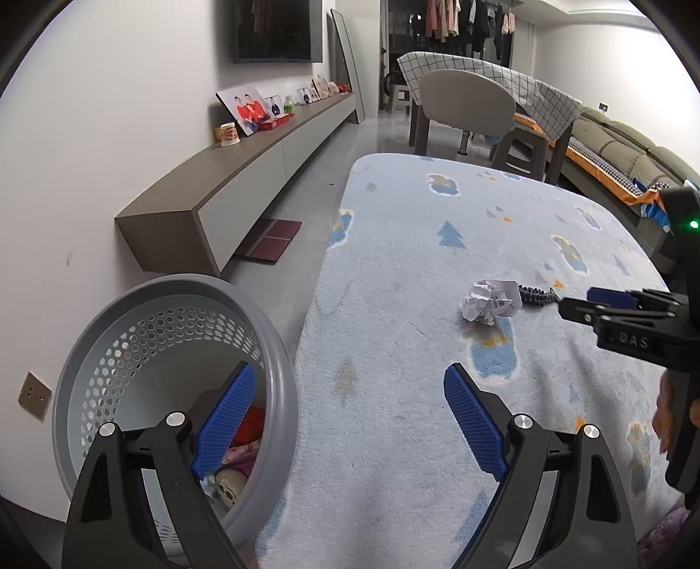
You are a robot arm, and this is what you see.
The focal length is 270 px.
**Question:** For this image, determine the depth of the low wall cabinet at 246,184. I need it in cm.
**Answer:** 67.7 cm

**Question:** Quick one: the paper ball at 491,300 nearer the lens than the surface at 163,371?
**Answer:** yes

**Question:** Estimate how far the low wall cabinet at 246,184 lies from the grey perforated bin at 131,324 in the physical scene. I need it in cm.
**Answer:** 57.0 cm

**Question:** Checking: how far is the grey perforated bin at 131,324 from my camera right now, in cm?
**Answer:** 22.5 cm

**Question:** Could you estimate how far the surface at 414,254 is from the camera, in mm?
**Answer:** 278 mm

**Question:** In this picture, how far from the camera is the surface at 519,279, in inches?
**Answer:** 10.1 in

